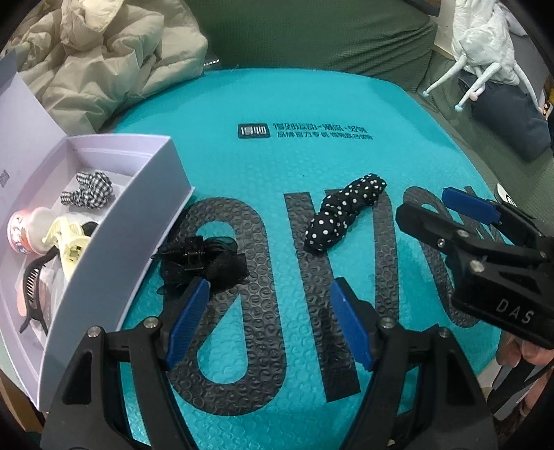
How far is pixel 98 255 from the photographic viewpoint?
91 mm

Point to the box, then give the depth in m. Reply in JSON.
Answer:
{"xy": [139, 242], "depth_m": 0.125}

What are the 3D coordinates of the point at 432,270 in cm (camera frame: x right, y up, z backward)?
(15.1, -4.5, -15.3)

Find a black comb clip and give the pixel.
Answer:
(31,287)

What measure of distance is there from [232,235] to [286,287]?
59 mm

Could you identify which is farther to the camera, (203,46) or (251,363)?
(203,46)

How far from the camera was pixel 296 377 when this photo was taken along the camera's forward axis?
110mm

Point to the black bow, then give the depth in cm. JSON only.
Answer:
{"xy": [203, 263], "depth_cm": 13.0}

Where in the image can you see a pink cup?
(26,228)

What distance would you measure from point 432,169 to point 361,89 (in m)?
0.247

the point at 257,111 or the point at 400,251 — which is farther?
the point at 257,111

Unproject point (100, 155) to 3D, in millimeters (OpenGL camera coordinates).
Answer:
(-196, 77, -179)

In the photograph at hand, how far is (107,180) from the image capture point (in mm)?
160

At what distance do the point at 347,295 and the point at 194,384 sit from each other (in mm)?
111

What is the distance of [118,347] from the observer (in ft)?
0.169

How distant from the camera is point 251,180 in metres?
0.202

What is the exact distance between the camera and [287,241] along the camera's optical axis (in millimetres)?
168

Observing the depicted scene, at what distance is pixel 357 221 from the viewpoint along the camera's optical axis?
0.591 feet

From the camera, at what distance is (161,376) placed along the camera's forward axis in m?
0.043

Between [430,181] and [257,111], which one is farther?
[257,111]

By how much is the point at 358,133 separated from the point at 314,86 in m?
0.172

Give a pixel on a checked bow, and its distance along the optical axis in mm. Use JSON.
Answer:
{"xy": [88, 192], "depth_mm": 145}
